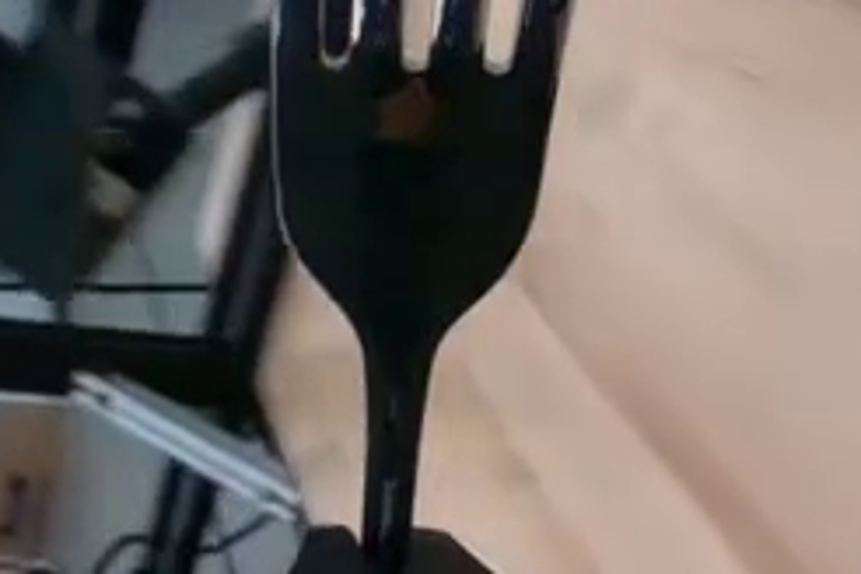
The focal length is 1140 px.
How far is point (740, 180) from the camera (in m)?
0.322
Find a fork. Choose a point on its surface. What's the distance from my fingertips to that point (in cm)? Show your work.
Where the fingertips would meet: at (397, 570), depth ≈ 10.9 cm
Fork: at (411, 145), depth ≈ 9.7 cm
Ahead = object depth - fingertip depth = 9.7 - 10.9 = -1.2 cm
Right of the fingertips ≈ 0.0 cm
Down from the fingertips ≈ -3.8 cm
Straight-line distance = sqrt(ahead^2 + right^2 + down^2) = sqrt((-1.2)^2 + 0.0^2 + (-3.8)^2) = 4.0 cm
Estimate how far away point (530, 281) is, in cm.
41.9
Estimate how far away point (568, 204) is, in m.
0.401
